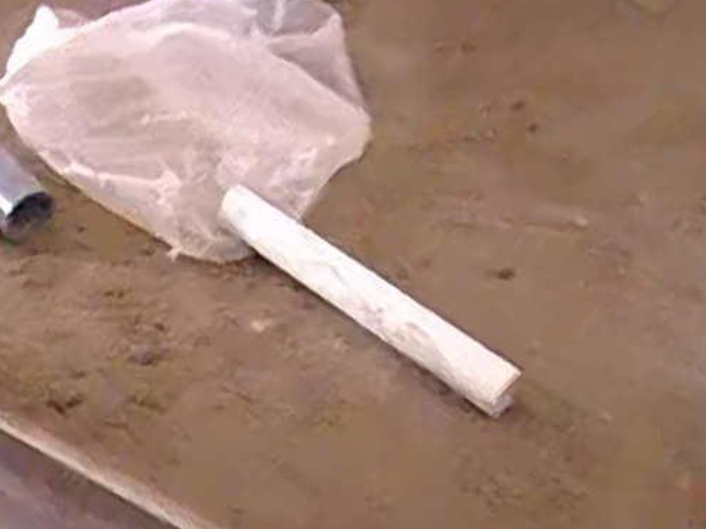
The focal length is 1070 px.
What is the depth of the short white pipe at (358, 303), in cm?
48.0
